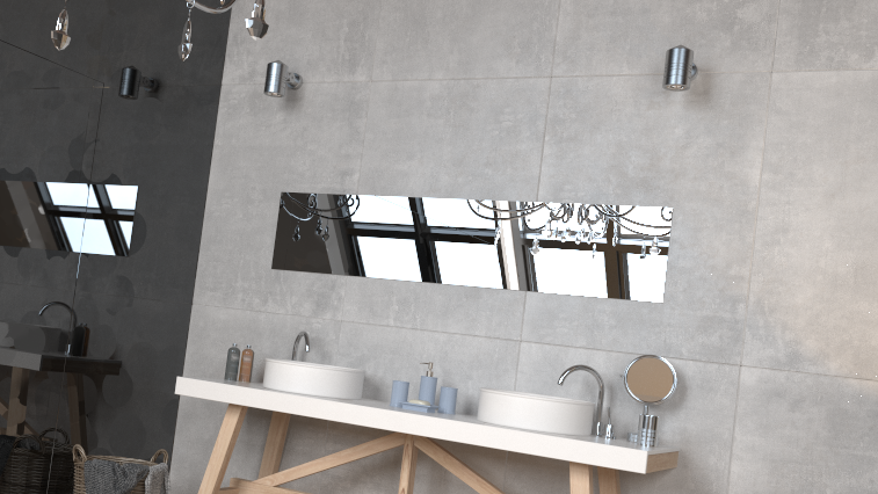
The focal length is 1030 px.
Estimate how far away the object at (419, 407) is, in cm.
418.9
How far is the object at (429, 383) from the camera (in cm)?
432.8
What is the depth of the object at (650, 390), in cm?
392.5
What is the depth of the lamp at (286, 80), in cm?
493.3
